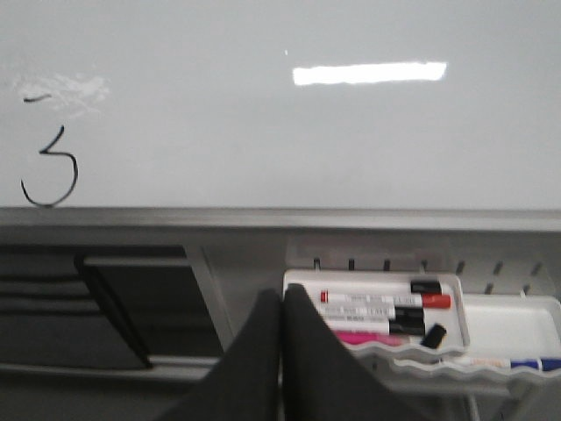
lens-to-point x=485, y=289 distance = 506 millimeters
Distance (point x=399, y=211, the white tray near x=376, y=318) = 150 millimeters
depth at point x=483, y=213 = 371 millimeters
which nearer the white tray near x=376, y=318 or point x=49, y=171 = point x=49, y=171
true distance point x=478, y=333 to point x=485, y=289 = 52 millimeters
